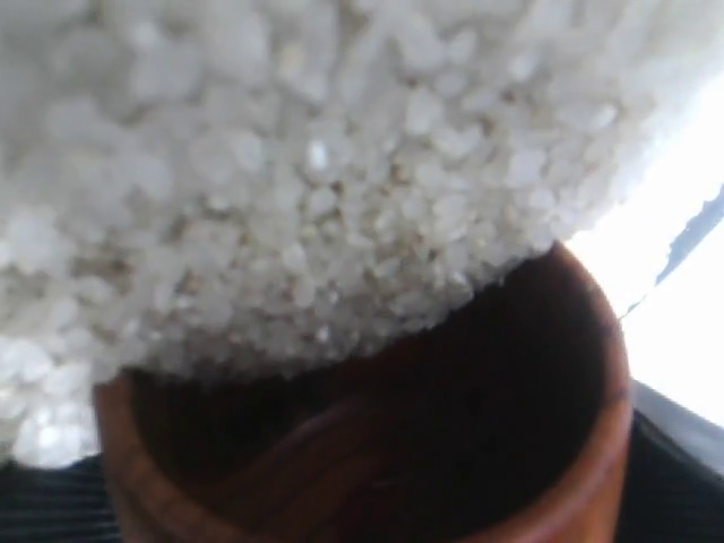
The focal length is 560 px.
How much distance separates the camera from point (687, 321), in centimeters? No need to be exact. ~33 centimeters
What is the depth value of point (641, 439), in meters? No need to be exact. ~0.08 meters
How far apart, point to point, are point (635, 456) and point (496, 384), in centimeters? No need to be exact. ~3 centimeters
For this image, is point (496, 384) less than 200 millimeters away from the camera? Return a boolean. true
